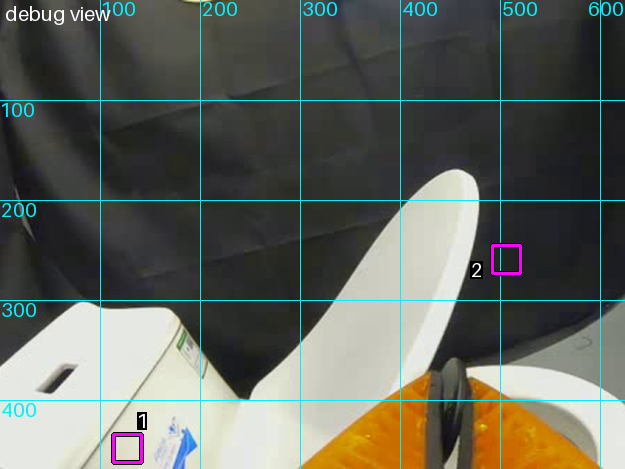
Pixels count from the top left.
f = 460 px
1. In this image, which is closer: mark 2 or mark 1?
mark 1
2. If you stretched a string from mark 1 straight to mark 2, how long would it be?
972 mm
